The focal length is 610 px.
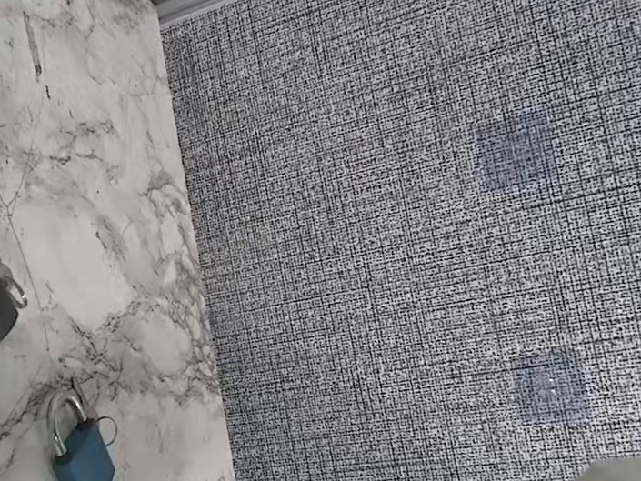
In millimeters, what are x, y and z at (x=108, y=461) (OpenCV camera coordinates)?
(-137, 135, 369)

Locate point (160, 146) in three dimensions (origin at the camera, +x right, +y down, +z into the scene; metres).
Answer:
(-0.172, -0.092, 0.633)

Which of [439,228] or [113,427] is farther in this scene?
[439,228]

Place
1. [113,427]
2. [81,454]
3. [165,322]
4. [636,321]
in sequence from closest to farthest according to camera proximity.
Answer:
1. [81,454]
2. [113,427]
3. [165,322]
4. [636,321]

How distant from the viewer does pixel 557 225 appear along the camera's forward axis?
0.709 metres

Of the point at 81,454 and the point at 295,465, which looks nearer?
the point at 81,454

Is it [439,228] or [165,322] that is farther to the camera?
[439,228]

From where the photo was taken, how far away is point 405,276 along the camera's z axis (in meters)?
0.722

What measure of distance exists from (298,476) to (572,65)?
509 millimetres

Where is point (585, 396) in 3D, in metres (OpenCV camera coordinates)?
(0.259, 0.153, 0.696)

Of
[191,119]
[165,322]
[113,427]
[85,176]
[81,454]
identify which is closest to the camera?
[81,454]

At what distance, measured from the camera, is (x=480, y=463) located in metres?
0.702

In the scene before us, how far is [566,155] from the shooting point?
0.713 metres

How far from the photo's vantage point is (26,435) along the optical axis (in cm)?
31.4

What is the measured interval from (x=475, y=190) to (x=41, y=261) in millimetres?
493

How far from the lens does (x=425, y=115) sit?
732 millimetres

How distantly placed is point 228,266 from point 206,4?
30.3 cm

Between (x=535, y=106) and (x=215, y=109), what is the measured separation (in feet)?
1.154

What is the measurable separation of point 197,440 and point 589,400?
404mm

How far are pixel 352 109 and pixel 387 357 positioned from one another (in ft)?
0.881

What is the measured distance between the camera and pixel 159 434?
489mm

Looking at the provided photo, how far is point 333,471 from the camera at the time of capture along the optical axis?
71.6 cm

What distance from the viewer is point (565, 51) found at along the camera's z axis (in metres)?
0.720
